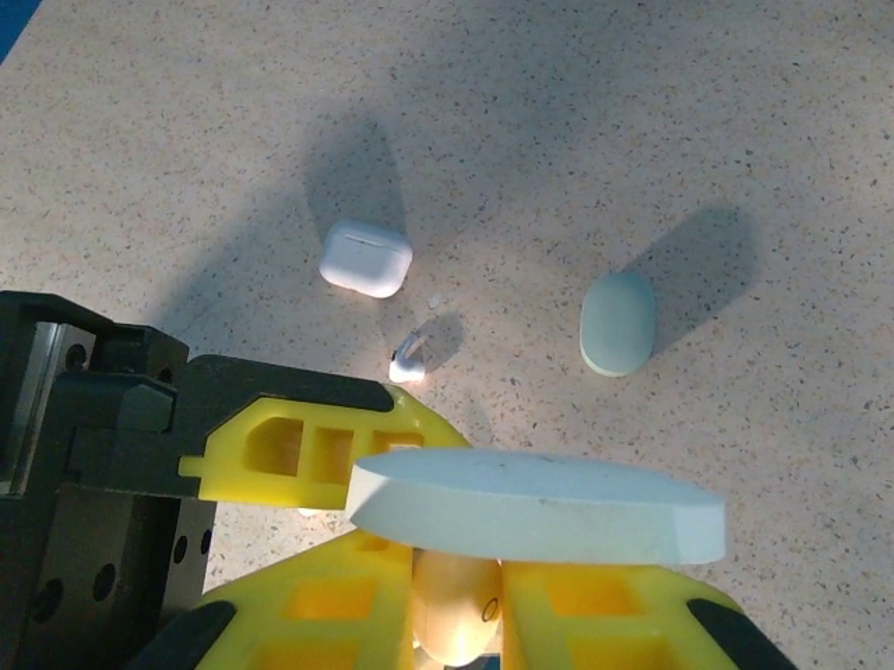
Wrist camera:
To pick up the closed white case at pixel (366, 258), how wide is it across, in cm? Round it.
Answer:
6 cm
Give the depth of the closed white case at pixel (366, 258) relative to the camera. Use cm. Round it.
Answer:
35 cm
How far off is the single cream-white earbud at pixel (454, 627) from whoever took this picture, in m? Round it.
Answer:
0.08 m
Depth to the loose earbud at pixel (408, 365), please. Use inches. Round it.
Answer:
13 in
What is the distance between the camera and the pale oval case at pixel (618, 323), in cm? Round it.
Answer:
31 cm
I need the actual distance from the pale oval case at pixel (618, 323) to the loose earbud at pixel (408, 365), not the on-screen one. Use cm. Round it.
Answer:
13 cm
